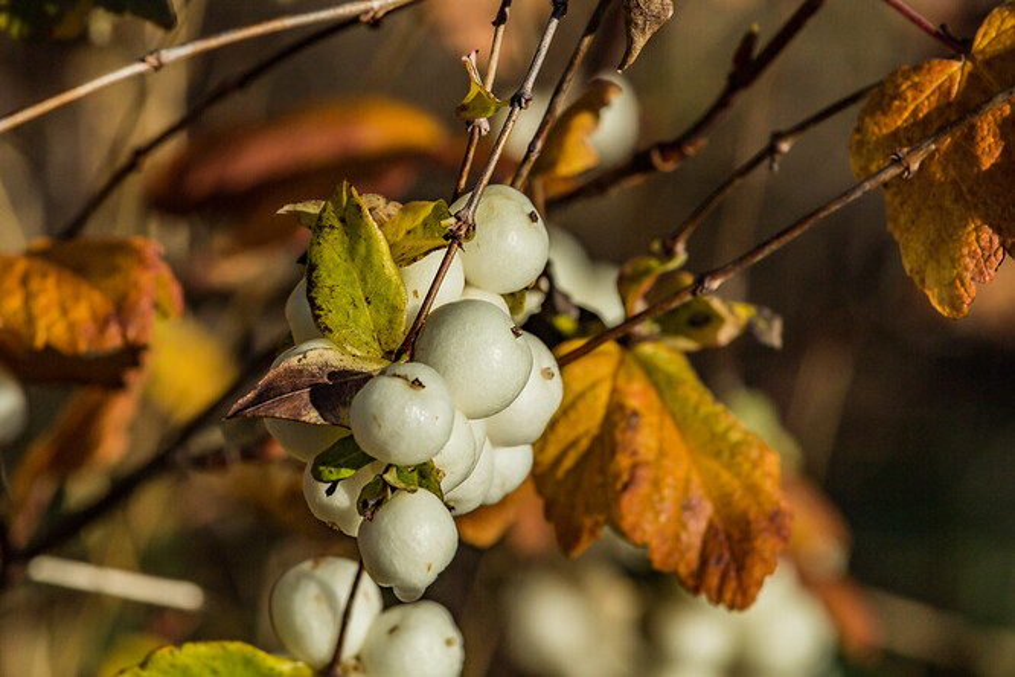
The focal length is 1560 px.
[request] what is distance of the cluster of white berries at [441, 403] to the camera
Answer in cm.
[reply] 14.4
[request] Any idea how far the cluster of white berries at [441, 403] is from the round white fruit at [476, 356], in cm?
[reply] 0.7
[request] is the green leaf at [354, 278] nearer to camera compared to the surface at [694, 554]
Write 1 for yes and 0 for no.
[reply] 1
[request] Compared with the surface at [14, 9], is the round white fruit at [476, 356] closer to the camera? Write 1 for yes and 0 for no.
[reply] 1
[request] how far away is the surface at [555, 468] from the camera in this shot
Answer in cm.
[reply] 19.5
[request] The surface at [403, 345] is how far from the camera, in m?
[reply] 0.154
